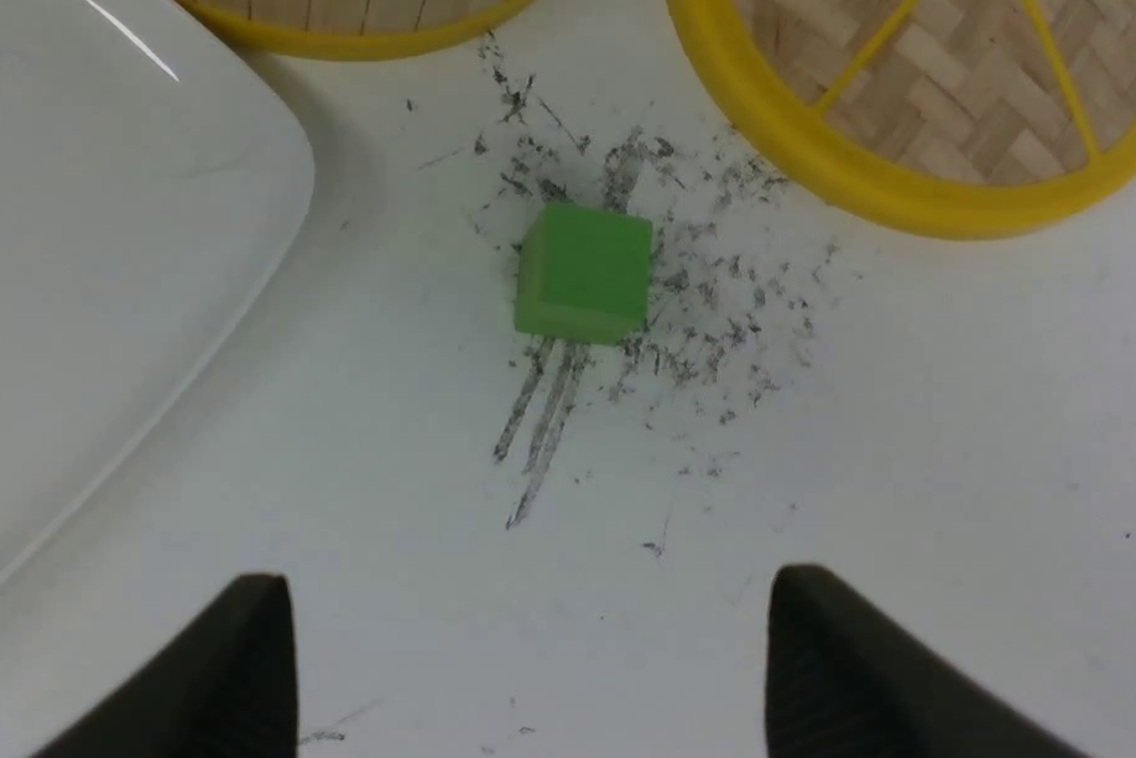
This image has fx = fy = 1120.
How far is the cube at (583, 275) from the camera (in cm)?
37.6
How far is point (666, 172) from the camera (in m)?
0.406
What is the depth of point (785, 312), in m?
0.402
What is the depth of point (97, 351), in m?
0.341
